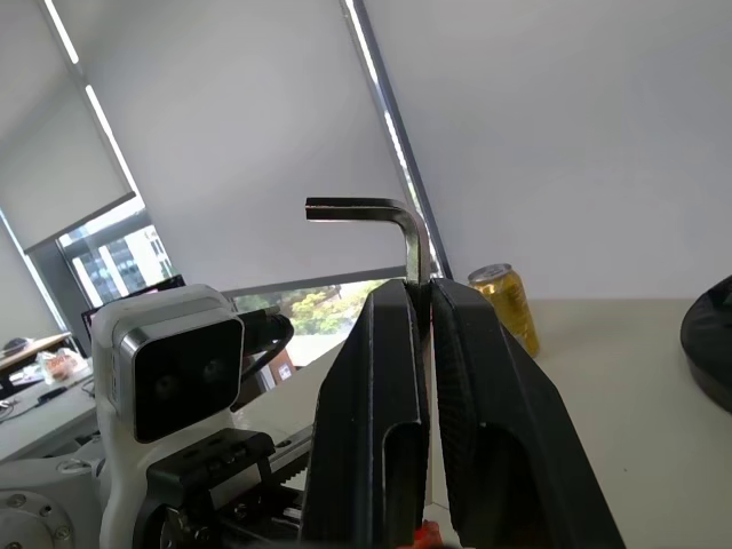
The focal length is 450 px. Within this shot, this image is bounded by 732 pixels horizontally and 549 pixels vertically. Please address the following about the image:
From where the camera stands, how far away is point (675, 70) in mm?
580

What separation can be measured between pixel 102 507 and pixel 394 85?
862 millimetres

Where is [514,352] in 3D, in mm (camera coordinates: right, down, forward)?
(23, 12, 70)

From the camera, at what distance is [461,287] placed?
0.302 feet

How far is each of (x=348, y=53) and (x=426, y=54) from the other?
160mm

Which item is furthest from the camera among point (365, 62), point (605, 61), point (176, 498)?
point (365, 62)

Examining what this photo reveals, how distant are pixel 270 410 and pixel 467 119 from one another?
60.7cm

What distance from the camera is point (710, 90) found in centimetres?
56.7

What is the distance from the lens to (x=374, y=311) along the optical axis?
0.260 feet

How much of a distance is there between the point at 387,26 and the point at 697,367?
2.462 feet

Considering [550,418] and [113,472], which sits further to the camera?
[113,472]

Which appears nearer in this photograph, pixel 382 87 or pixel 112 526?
pixel 112 526

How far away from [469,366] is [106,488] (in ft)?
0.568

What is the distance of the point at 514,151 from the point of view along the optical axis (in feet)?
2.592

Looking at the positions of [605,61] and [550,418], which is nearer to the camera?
[550,418]

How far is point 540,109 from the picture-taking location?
0.725m

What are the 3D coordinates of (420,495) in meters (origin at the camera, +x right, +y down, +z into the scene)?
(0.008, 0.032, 0.065)

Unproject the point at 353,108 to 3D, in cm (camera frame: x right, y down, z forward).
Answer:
(-1.7, -34.1, 92.7)

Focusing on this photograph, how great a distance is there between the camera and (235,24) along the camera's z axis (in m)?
0.987

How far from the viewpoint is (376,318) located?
0.253 feet

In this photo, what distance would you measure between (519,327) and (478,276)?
0.248 feet

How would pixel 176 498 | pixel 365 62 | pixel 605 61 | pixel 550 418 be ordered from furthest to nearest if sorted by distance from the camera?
pixel 365 62 → pixel 605 61 → pixel 176 498 → pixel 550 418

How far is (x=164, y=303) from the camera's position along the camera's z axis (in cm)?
15.3
